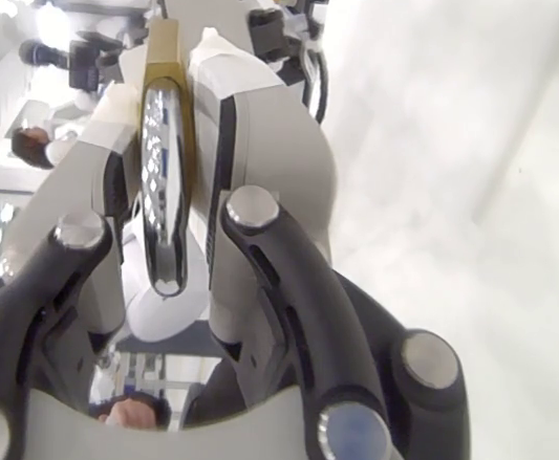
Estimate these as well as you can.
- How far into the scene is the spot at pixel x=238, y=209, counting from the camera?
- Approximately 0.093 m.
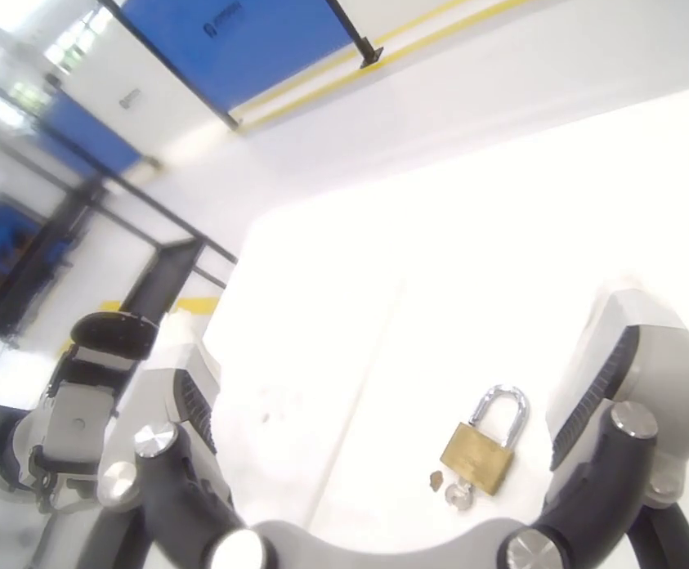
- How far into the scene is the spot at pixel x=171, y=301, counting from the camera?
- Approximately 1.450 m.
